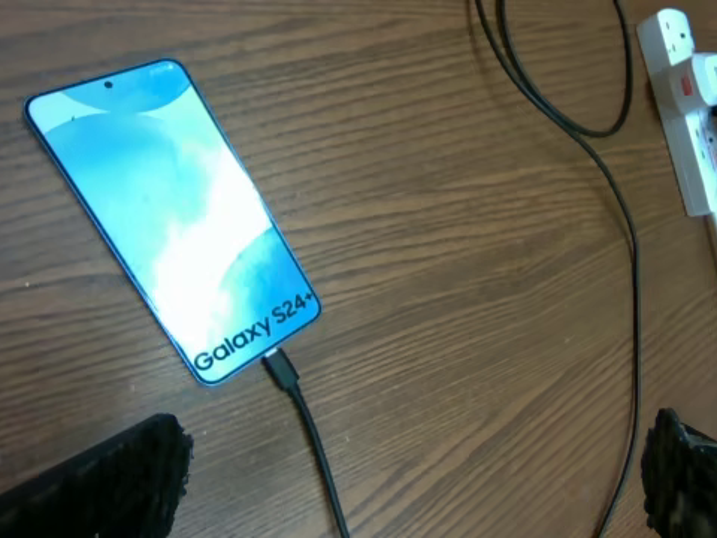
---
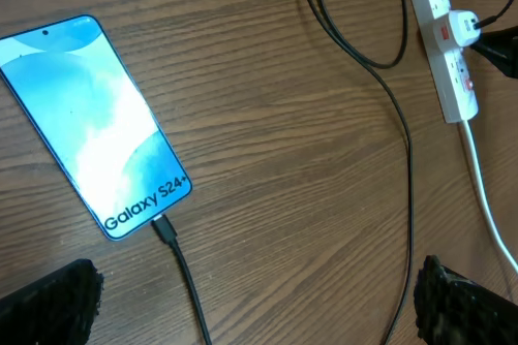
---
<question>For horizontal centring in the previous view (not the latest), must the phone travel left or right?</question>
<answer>right</answer>
